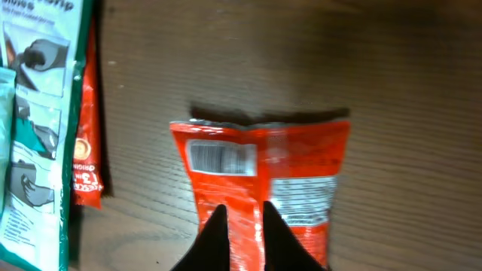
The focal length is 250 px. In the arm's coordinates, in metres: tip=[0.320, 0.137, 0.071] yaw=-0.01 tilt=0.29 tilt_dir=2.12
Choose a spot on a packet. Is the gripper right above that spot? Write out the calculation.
Packet: pixel (272, 162)
Going straight down, the gripper lands at: (255, 167)
Offset right in the image ≈ 0.011 m
Offset up in the image ≈ 0.004 m
Image right, in the arm's axes = (cos(yaw), sin(yaw)) = (cos(-0.01), sin(-0.01)) = (1.000, -0.010)
Image up, in the arm's axes = (-sin(yaw), cos(yaw)) = (0.010, 1.000)
Move = offset right · image right + offset up · image up = 0.011 · (1.000, -0.010) + 0.004 · (0.010, 1.000) = (0.011, 0.004) m
New position = tip + move = (0.320, 0.137) + (0.011, 0.004) = (0.331, 0.141) m
Length of the move = √(0.011² + 0.004²) = 0.012 m
Lined up (within 0.02 m)? 0.012 < 0.02, so yes
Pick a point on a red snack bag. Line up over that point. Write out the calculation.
Red snack bag: pixel (87, 181)
Going straight down, the gripper lands at: (255, 167)
Offset right in the image ≈ -0.130 m
Offset up in the image ≈ -0.020 m
Image right, in the arm's axes = (cos(yaw), sin(yaw)) = (cos(-0.01), sin(-0.01)) = (1.000, -0.010)
Image up, in the arm's axes = (-sin(yaw), cos(yaw)) = (0.010, 1.000)
Move = offset right · image right + offset up · image up = -0.130 · (1.000, -0.010) + (-0.020) · (0.010, 1.000) = (-0.130, -0.019) m
New position = tip + move = (0.320, 0.137) + (-0.130, -0.019) = (0.190, 0.118) m
Length of the move = √((-0.130)² + (-0.019)²) = 0.131 m
Lined up already (within 0.02 m)? 0.131 ≥ 0.02, so no
